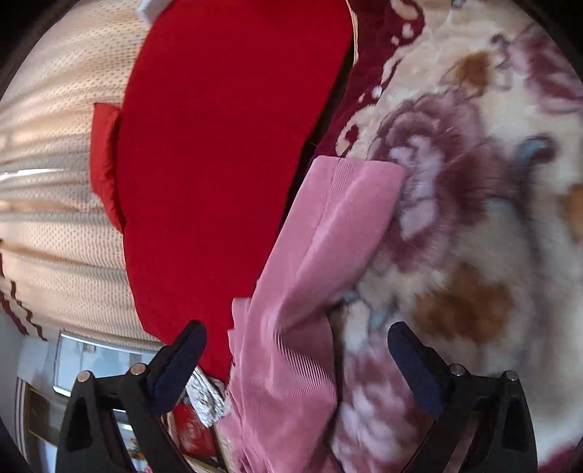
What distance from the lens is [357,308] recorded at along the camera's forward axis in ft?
0.665

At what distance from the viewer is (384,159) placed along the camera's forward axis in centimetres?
19.4

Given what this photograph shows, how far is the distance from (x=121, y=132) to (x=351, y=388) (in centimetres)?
75.4

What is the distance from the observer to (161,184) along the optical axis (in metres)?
0.467

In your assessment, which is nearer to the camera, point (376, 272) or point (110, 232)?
point (376, 272)

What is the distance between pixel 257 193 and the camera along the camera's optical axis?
0.405 m

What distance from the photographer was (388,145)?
0.192 m

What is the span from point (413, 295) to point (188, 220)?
0.511 m

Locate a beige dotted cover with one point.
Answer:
[55,218]

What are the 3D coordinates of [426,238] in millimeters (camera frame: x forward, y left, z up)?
(144, -96, 13)

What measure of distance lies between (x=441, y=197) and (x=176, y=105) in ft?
1.681

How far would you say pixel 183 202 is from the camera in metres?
0.478

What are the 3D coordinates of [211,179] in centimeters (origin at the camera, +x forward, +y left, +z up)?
(42.2, 17.3, 16.0)

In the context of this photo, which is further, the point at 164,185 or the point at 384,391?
the point at 164,185

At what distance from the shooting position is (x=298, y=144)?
1.094 feet

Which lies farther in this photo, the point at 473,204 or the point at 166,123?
the point at 166,123

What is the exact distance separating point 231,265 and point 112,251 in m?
0.789

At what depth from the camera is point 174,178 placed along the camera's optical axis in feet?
1.474
